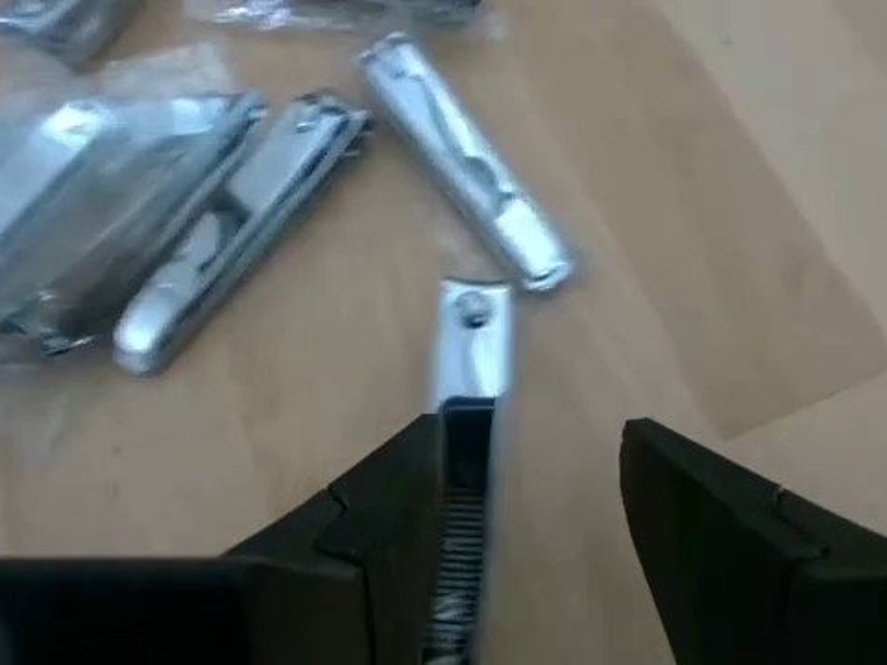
In the camera's view, would moving the gripper a little to the left bring it sideways nearer to the thin silver metal clip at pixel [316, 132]?
Answer: yes
If the gripper moved sideways into the thin silver metal clip, which side of the gripper, right or left, would lead into the contact, as the camera sees it?
Answer: left
